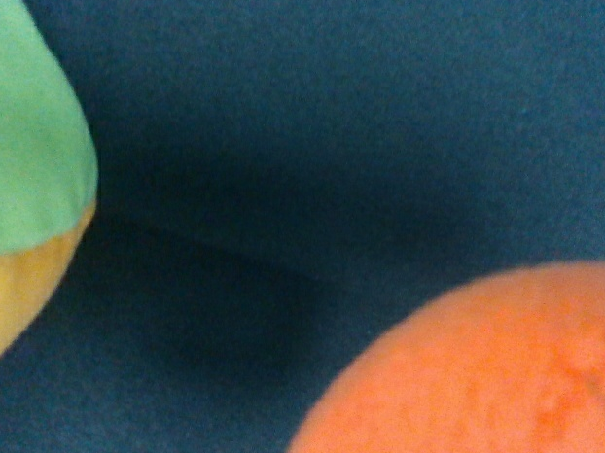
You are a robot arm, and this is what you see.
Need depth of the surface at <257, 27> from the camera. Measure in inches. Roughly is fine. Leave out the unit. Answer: 7
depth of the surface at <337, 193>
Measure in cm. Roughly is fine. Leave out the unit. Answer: 17
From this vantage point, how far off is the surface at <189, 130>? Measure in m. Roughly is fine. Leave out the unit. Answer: 0.17
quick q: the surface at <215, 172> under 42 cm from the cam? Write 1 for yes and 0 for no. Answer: 1
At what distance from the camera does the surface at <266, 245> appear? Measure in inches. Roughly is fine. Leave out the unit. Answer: 7
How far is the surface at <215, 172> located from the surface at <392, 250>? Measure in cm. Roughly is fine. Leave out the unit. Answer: 5
